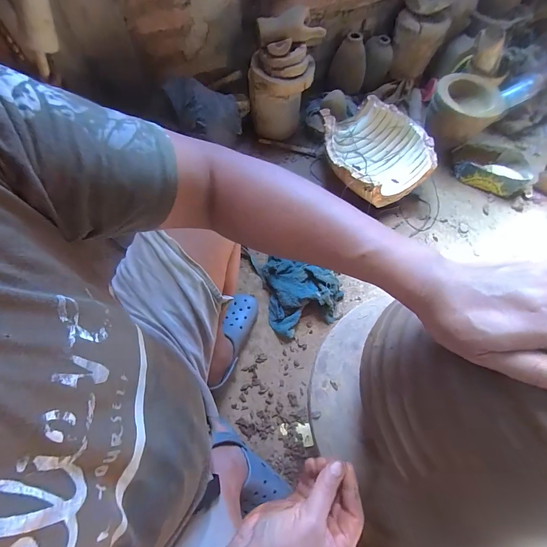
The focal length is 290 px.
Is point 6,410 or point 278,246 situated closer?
point 6,410

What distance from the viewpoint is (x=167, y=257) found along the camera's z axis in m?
0.46

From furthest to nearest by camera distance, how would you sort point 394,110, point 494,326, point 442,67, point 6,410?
point 442,67
point 394,110
point 494,326
point 6,410

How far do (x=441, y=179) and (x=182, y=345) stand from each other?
101.3 centimetres

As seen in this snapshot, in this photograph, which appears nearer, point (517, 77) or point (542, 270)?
point (542, 270)

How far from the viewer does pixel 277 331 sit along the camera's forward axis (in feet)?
2.60

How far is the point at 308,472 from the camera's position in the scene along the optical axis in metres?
0.34

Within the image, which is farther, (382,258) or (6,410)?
(382,258)

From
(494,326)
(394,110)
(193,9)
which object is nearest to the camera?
(494,326)

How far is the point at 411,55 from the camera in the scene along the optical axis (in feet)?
3.67

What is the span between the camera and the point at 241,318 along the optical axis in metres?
0.75

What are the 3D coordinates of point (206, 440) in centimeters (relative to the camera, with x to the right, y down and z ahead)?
(-8.3, 20.6, 36.2)

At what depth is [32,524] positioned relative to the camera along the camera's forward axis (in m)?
0.16

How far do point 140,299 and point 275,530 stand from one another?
347 millimetres

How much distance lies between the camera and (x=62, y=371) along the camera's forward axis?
0.18 m

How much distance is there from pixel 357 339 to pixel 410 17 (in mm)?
1113

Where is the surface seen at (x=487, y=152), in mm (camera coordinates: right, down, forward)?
(764, -433, 1048)

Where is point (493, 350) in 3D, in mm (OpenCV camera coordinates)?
(154, 54, 206)

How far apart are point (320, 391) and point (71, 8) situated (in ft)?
3.45

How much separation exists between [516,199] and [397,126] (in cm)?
46.2

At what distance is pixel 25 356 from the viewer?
16.3 centimetres

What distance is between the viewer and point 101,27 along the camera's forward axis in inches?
30.18

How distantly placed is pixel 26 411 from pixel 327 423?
0.42 meters
